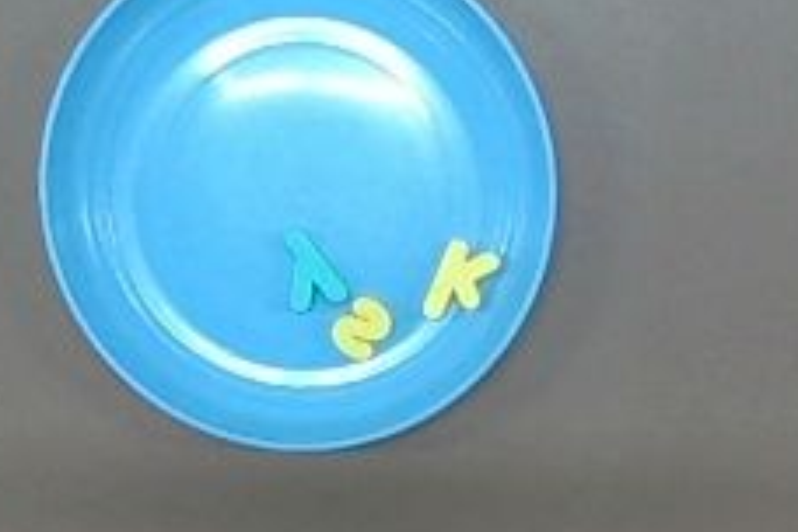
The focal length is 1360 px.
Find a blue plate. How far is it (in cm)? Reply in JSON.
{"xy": [299, 176], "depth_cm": 53.7}
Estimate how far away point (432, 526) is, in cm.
56.8
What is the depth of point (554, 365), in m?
0.554
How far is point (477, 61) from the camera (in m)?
0.519
